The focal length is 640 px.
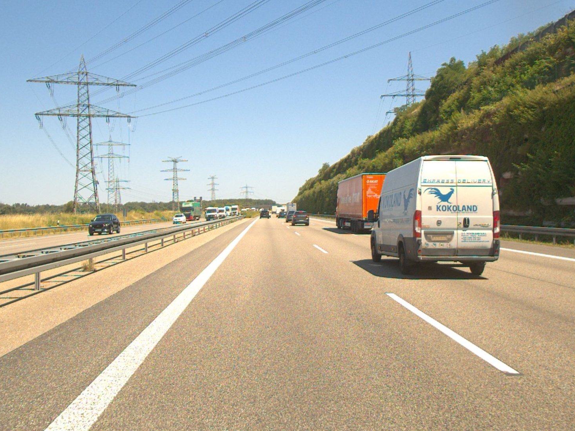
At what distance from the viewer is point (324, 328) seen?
27.9ft

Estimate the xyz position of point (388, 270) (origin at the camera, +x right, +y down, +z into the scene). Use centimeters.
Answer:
(268, 139, 1692)

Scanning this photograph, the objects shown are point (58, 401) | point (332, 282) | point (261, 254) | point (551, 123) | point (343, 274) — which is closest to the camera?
point (58, 401)

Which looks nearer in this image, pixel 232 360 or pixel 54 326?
pixel 232 360

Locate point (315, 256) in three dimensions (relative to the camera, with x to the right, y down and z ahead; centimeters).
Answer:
(98, 135, 2224)

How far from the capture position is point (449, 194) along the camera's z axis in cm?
1342

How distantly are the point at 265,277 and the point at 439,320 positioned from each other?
6390 mm

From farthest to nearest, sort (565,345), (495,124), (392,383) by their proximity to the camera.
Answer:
(495,124)
(565,345)
(392,383)

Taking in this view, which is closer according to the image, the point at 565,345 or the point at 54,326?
the point at 565,345

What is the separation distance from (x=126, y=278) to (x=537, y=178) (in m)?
30.6

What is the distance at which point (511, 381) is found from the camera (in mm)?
5821

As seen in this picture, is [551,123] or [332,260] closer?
[332,260]

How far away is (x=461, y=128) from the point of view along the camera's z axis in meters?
56.7

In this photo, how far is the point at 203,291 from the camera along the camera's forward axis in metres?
12.2

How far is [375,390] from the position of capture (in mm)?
5670

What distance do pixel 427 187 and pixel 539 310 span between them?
4.51 metres

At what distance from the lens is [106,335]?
7.83 meters

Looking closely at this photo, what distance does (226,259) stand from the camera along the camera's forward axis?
2039cm

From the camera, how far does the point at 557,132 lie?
3771cm

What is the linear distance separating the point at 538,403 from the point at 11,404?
4233 millimetres

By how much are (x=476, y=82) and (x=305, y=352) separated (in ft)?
222

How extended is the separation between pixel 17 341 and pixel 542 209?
35925 mm

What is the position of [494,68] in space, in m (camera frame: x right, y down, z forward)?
(21.02, -14.25, 64.71)
